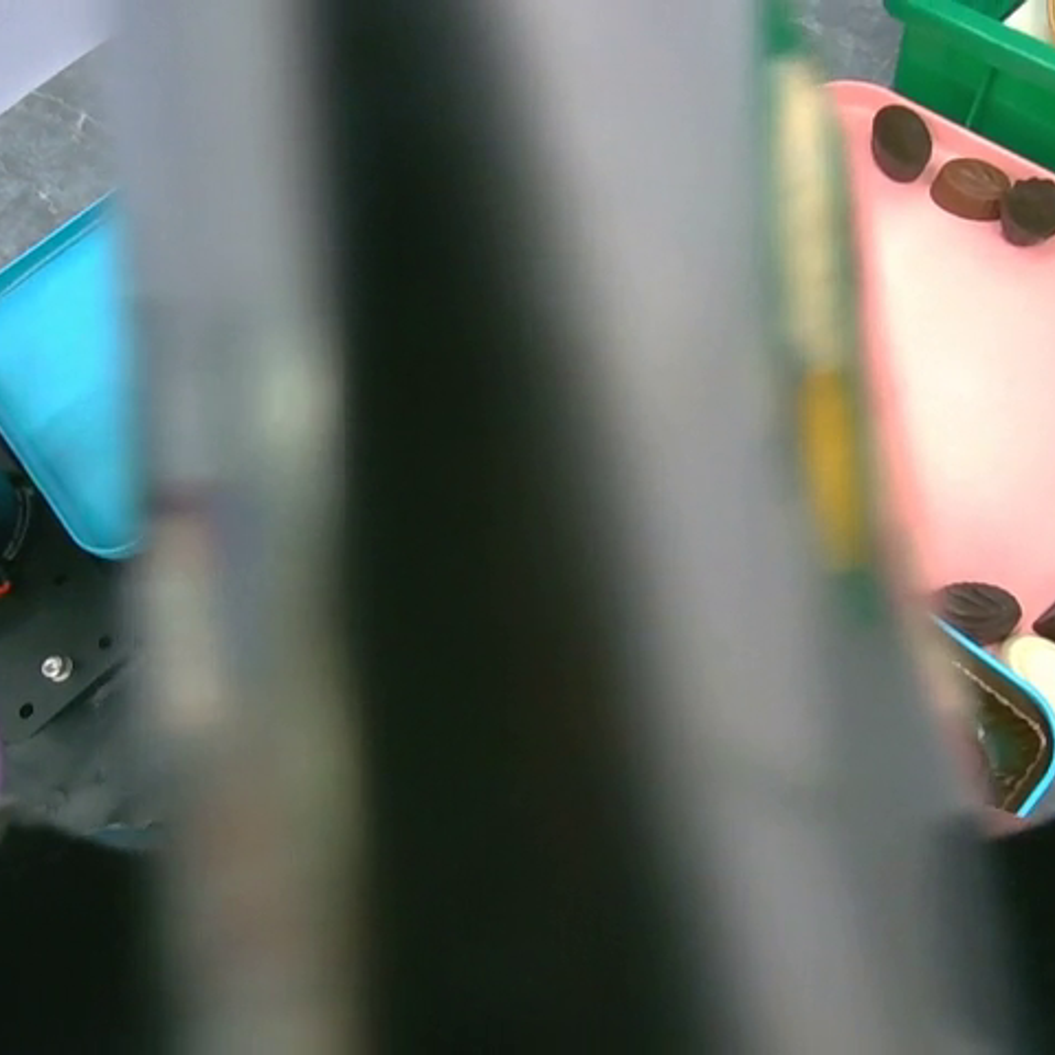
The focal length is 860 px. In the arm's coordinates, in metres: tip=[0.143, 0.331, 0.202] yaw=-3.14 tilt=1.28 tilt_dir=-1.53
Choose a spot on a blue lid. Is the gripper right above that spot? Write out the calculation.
Blue lid: pixel (36, 339)
Going straight down, the gripper lands at: (641, 784)
Gap right in the image ≈ -0.297 m
Gap up in the image ≈ 0.219 m
Image right, in the arm's axes = (cos(yaw), sin(yaw)) = (cos(-3.14), sin(-3.14)) = (-1.000, -0.002)
Image up, in the arm's axes = (-sin(yaw), cos(yaw)) = (0.002, -1.000)
Move = gap right × image right + gap up × image up = -0.297 × (-1.000, -0.002) + 0.219 × (0.002, -1.000) = (0.297, -0.218) m
Goal = tip + move = (0.143, 0.331) + (0.297, -0.218) = (0.440, 0.113) m
Length of the move = √(0.297² + (-0.218)²) = 0.368 m
Lined up (within 0.02 m)? 0.368 ≥ 0.02, so no
